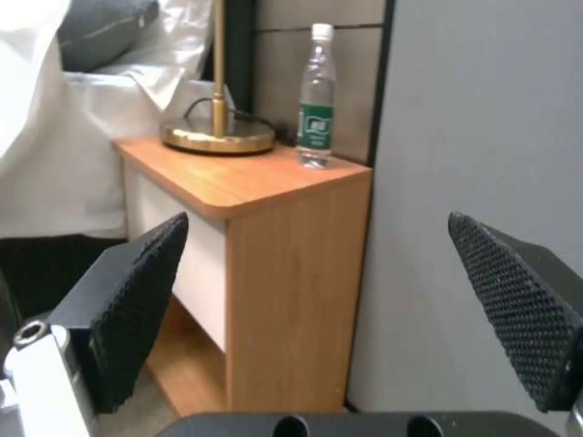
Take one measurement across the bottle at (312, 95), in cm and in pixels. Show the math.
Actual size ≈ 5.8 cm
Endpoints: (300, 95), (333, 97)
Size in pixels = sqrt((333 - 300)^2 + (97 - 95)^2) = 33 px
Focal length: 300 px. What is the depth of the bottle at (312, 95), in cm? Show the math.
Depth = focal length * actual size / size in pixels = 300 * 5.8 / 33 = 52.7 cm
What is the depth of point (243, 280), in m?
0.410
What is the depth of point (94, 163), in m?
0.545
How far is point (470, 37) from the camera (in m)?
0.433
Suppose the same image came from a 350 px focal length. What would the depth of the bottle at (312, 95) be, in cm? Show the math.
Depth = focal length * actual size / size in pixels = 350 * 5.8 / 33 = 61.5 cm
